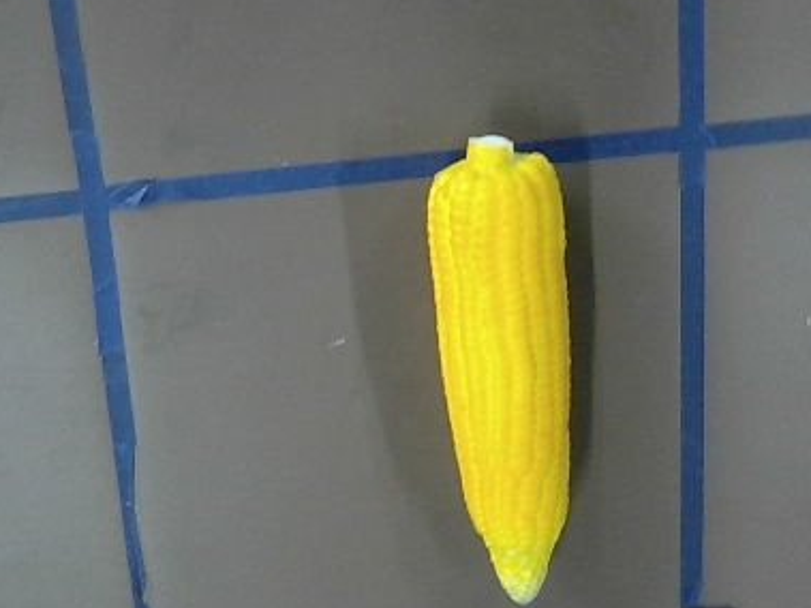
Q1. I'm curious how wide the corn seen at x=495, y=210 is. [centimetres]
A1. 4.7 cm

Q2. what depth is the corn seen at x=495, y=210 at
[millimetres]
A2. 353 mm

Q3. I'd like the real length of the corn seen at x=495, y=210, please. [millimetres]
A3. 189 mm

